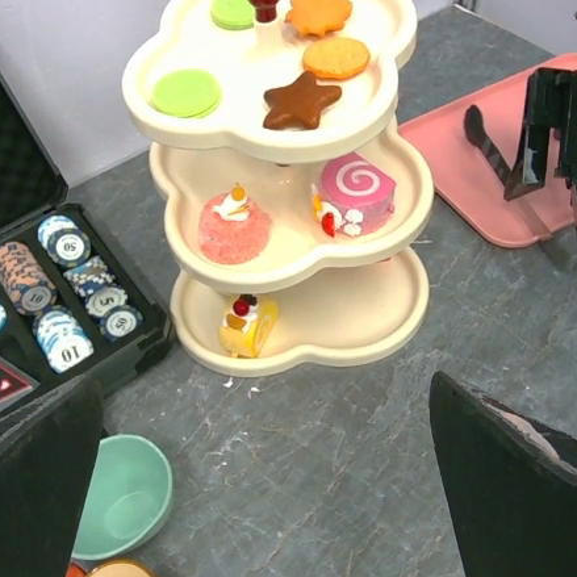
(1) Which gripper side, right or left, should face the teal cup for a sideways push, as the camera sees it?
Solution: left
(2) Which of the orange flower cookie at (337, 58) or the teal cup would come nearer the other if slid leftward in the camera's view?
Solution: the orange flower cookie
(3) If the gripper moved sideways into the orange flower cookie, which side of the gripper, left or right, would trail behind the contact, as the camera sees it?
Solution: left
